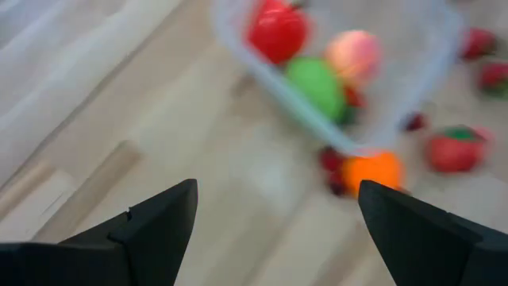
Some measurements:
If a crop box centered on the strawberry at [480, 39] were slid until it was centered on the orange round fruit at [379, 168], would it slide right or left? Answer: left
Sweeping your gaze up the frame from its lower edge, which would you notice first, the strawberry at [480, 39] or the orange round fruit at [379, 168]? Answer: the orange round fruit
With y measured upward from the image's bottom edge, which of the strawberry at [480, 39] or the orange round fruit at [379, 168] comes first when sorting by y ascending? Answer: the orange round fruit
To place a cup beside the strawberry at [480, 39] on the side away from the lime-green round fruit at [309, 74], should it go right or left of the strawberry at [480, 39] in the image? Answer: right
